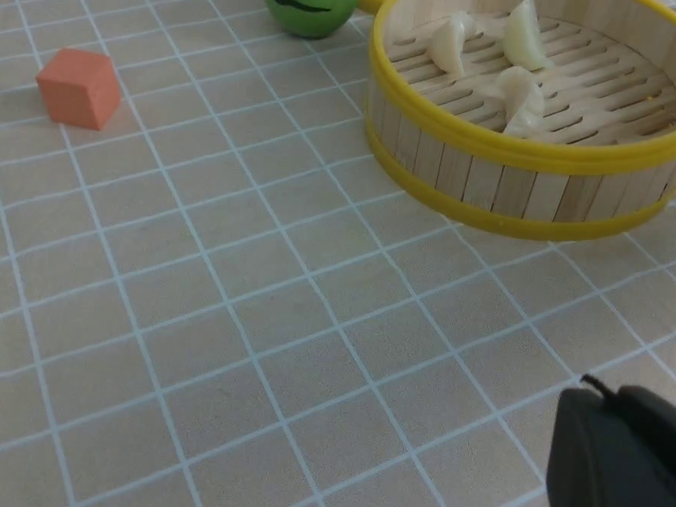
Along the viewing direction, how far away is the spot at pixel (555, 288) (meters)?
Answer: The camera is 0.384 m from the spot at pixel (555, 288).
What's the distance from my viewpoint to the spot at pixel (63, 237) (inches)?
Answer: Maybe 15.5 in.
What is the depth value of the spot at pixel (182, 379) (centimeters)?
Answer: The camera is 33.5 cm from the spot at pixel (182, 379).
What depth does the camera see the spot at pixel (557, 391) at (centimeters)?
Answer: About 33.9 cm.
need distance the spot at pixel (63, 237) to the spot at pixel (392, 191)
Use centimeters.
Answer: I get 19.7 cm.
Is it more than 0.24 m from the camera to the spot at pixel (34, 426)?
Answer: yep
